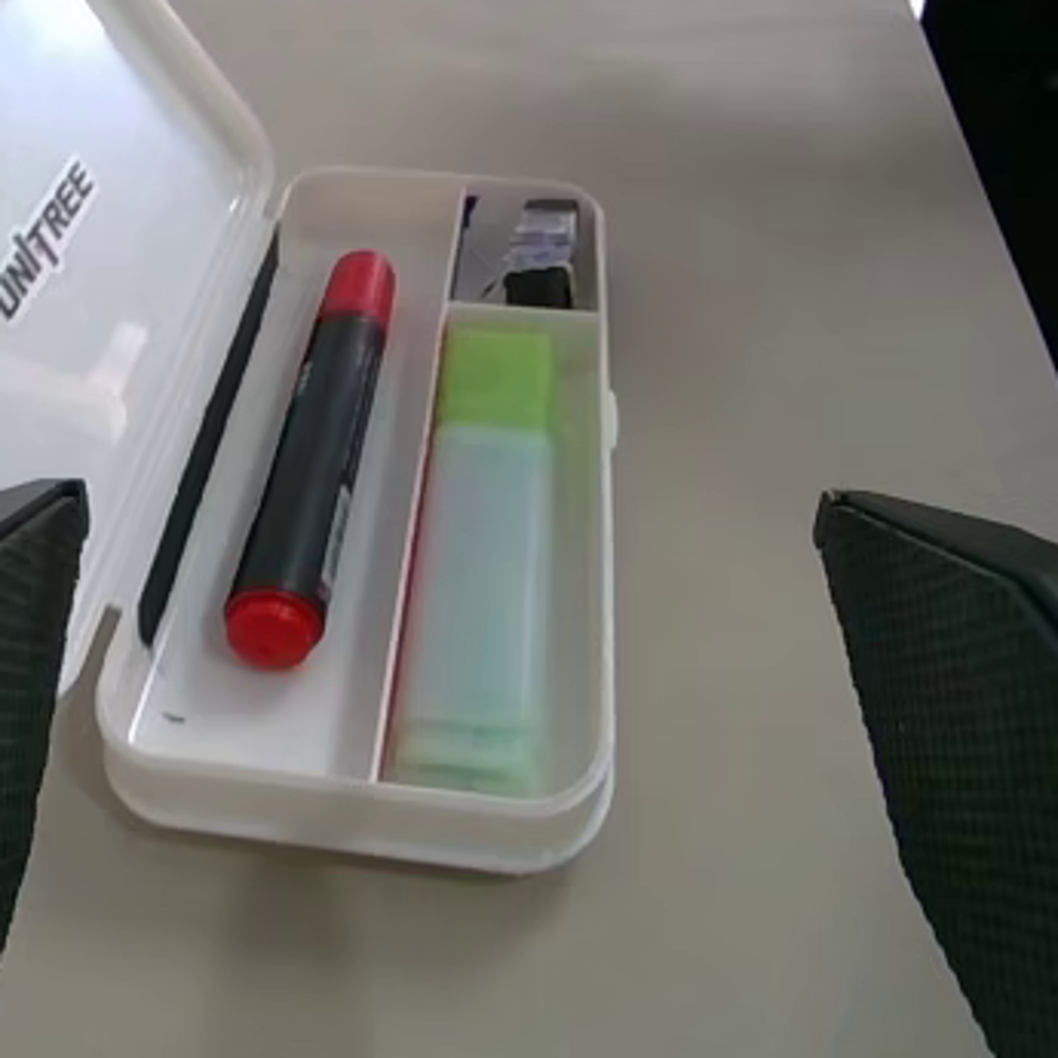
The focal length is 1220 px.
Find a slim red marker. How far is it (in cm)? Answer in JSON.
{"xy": [308, 455], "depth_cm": 24.6}
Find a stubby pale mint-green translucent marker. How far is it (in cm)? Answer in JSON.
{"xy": [483, 547], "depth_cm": 23.5}
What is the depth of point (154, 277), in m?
0.272
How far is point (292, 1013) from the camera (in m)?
0.175
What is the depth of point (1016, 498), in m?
0.260
